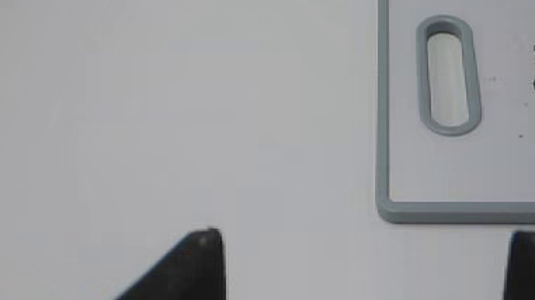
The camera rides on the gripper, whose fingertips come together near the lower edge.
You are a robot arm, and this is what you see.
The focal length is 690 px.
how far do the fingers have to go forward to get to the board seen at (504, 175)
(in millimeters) The board seen at (504, 175): 264 mm.
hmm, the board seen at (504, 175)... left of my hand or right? Should be right.
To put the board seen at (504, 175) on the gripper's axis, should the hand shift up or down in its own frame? The gripper should go down.
